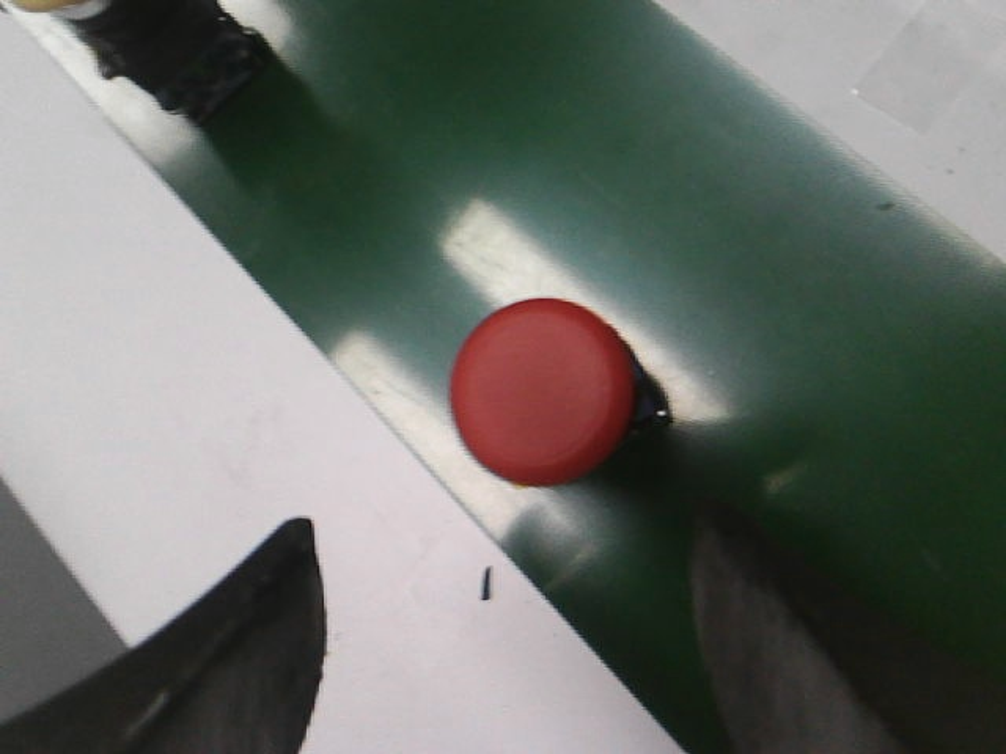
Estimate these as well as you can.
What's the depth of the red button @ x=543, y=385 in this frame in inches? Spell it out.
five inches

Check whether the width of the red button @ x=543, y=385 is under 3 inches. (yes/no)
yes

